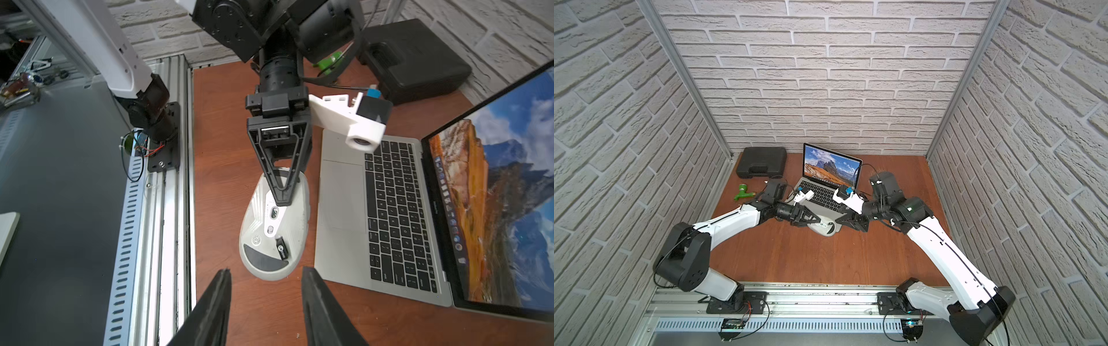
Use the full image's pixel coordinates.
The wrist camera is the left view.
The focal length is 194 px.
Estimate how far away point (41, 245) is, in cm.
38.3
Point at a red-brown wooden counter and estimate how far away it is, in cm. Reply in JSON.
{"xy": [228, 150], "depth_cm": 45.7}
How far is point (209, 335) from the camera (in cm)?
6.2
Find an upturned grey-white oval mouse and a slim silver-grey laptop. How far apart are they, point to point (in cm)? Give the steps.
Upturned grey-white oval mouse: at (290, 228), depth ≈ 18.4 cm
Slim silver-grey laptop: at (399, 209), depth ≈ 36.7 cm
Offset across the image ≈ 22.8 cm
Depth offset = 36.7 - 18.4 = 18.3 cm
Straight-line distance = √(offset across the image² + depth offset²) = √(22.8² + 18.3²) = 29.2 cm
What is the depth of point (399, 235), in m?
0.347
